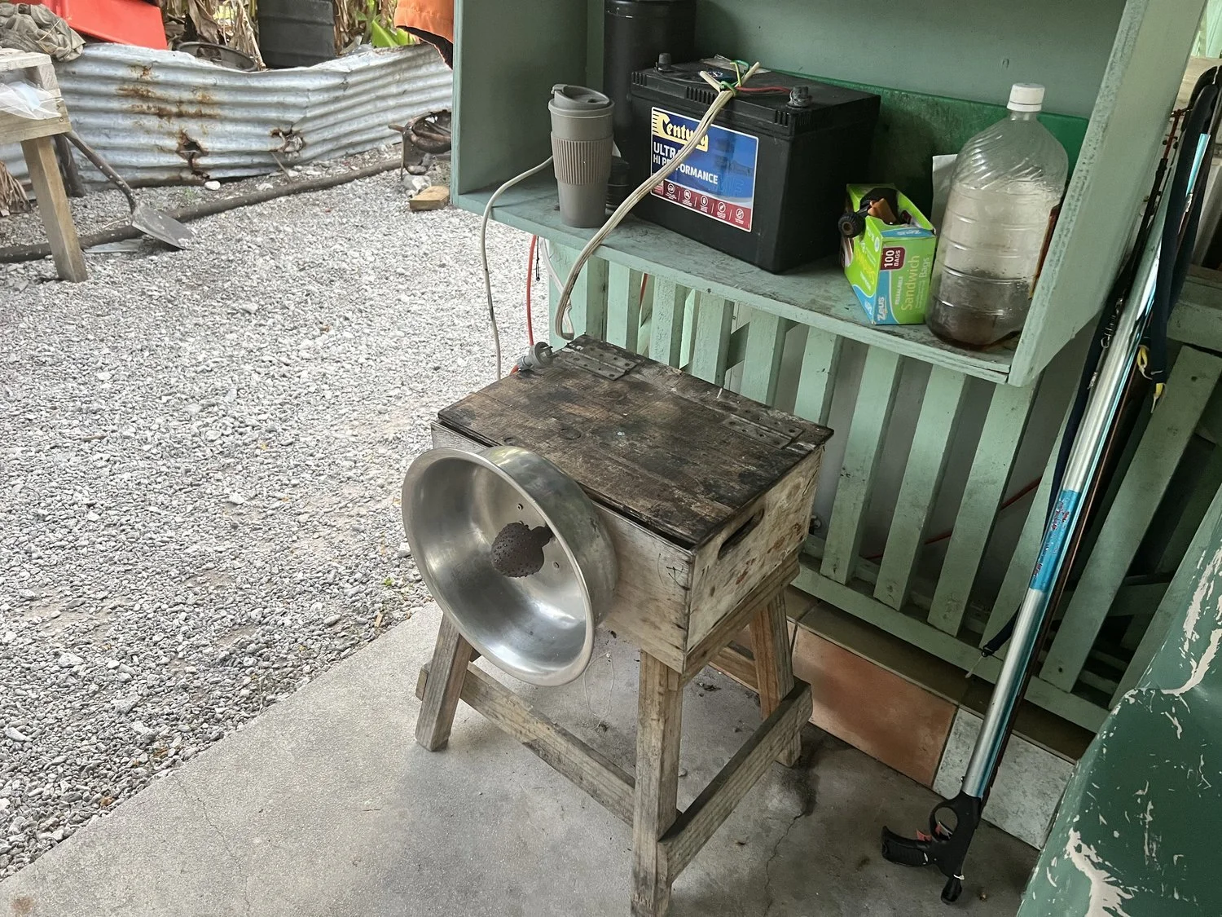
The real-world width of the green cardboard box at pixel (x=891, y=263) is close to 0.10 meters.
The estimate for the length of the green cardboard box at pixel (x=891, y=263) is 0.17 meters.
The breadth of the wooden box at pixel (x=664, y=483) is about 0.41 meters.
